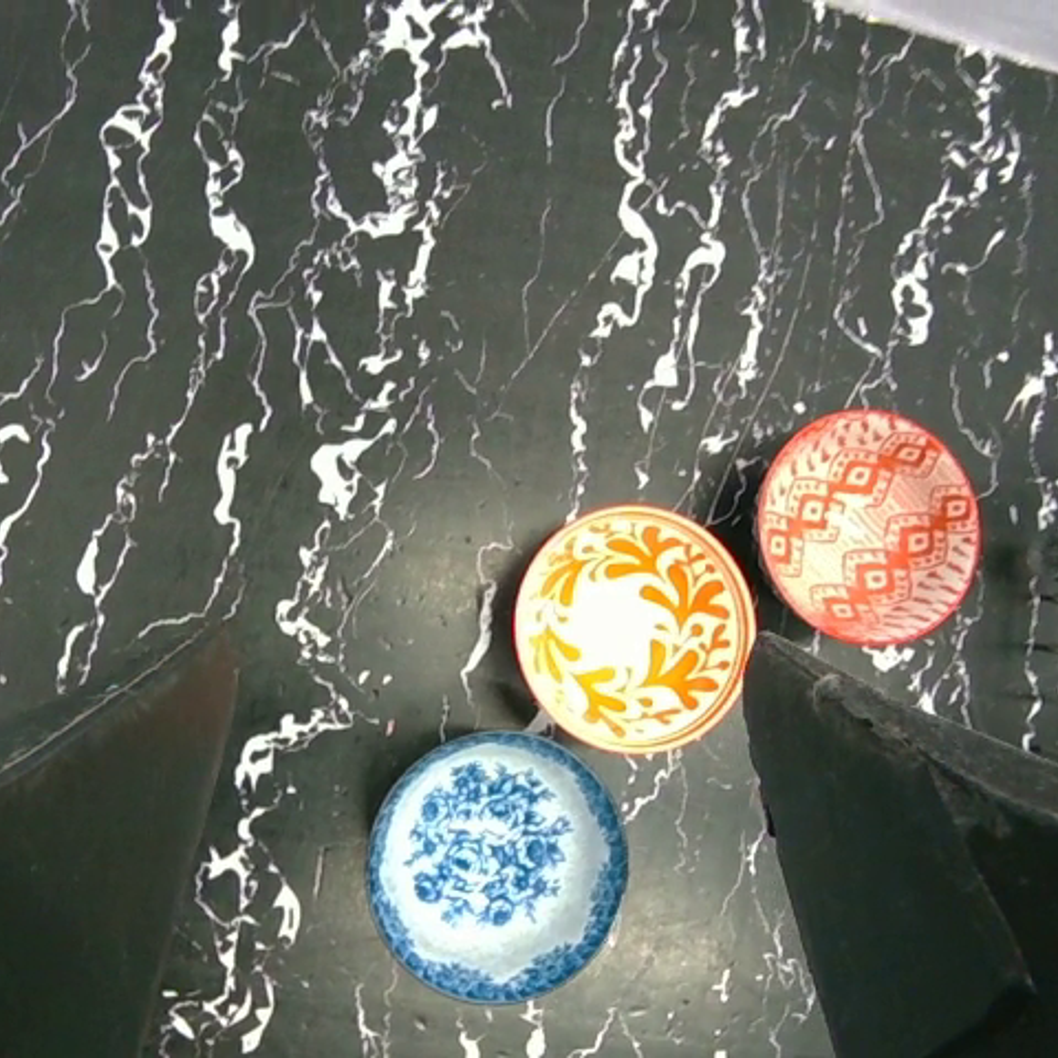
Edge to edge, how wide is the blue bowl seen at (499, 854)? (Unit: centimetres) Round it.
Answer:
about 12 centimetres
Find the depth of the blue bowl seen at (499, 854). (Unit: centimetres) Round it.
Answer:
about 43 centimetres
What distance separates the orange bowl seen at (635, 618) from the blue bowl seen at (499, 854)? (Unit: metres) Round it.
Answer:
about 0.14 metres
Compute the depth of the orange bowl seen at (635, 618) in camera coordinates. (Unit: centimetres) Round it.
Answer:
about 44 centimetres
